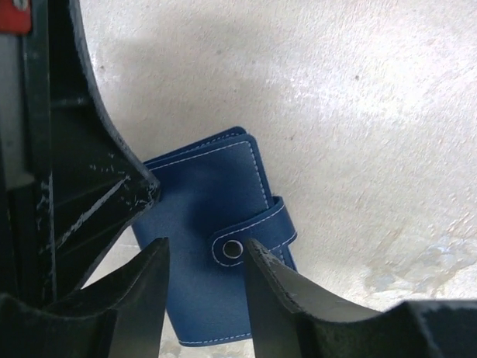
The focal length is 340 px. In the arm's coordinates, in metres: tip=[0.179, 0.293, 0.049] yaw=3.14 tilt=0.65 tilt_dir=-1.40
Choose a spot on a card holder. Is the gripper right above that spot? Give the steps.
Card holder: at (219, 209)
Where the gripper would land: (211, 237)
Error right in the picture ≈ 0.004 m
Error up in the picture ≈ 0.014 m
Picture right, in the arm's axes = (cos(yaw), sin(yaw)) = (cos(3.14), sin(3.14)) = (-1.000, 0.002)
Picture up, in the arm's axes = (-sin(yaw), cos(yaw)) = (-0.002, -1.000)
Move = error right * picture right + error up * picture up = 0.004 * (-1.000, 0.002) + 0.014 * (-0.002, -1.000) = (-0.004, -0.014) m
New position = tip + move = (0.179, 0.293) + (-0.004, -0.014) = (0.175, 0.279) m
Length of the move = sqrt((-0.004)^2 + (-0.014)^2) = 0.015 m
Lined up (within 0.02 m)? 0.015 < 0.02, so yes
